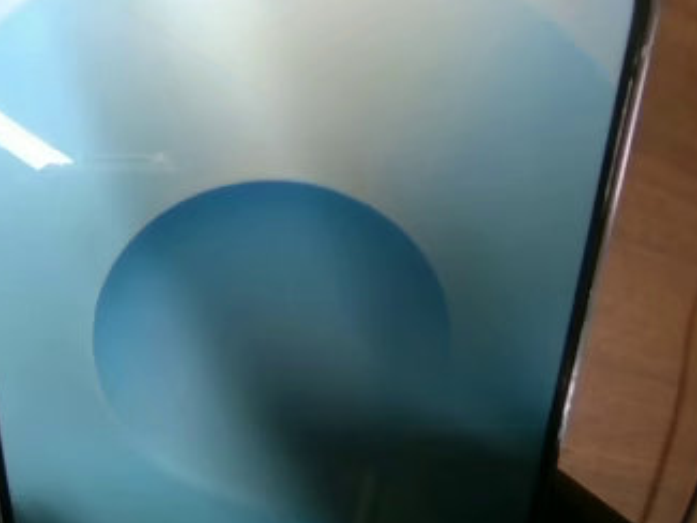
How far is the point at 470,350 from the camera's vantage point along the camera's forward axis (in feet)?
0.266

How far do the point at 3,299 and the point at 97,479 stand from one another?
0.084 feet

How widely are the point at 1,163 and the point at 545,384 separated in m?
0.065

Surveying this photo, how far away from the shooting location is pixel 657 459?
0.376 metres

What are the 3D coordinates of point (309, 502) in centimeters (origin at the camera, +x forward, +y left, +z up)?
(8.7, 0.5, -3.0)

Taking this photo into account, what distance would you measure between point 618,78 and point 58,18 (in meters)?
0.055

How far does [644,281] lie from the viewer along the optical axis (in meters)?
0.352

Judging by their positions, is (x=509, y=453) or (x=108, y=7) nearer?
(x=108, y=7)

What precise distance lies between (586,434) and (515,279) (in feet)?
0.995

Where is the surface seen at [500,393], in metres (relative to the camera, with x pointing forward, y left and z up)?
(0.084, -0.017, -0.015)

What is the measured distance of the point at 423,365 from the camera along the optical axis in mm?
81

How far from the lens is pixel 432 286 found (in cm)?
7.8

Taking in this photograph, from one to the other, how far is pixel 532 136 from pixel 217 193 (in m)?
0.032

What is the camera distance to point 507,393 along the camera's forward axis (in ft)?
0.275

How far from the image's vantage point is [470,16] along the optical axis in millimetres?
67

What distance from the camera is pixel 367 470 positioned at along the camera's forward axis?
0.086 meters

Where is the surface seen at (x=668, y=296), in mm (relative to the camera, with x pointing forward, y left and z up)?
(360, -155, -17)

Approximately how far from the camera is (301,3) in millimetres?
65

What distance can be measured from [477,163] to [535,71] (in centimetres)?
1.0
